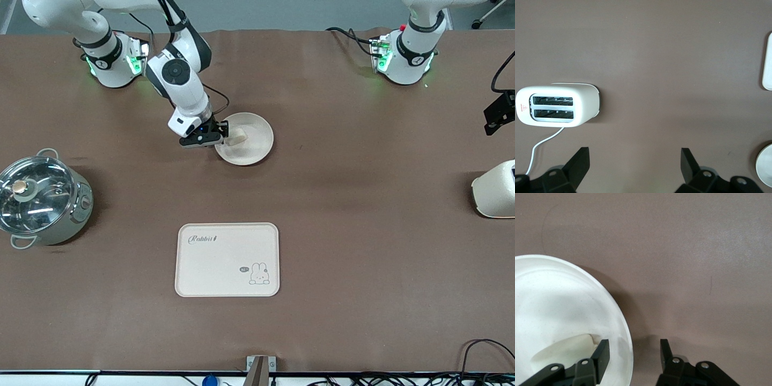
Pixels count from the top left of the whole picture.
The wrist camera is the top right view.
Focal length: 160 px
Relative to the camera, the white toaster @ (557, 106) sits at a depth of 0.497 m.
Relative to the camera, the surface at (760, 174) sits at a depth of 0.614 m.
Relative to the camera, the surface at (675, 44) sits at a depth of 0.584 m.
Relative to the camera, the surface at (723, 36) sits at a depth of 0.570 m.
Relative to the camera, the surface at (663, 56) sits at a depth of 0.592 m.
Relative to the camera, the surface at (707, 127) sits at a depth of 0.619 m.
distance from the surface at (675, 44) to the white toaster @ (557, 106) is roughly 0.465 m
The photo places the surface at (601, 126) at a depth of 0.644 m.
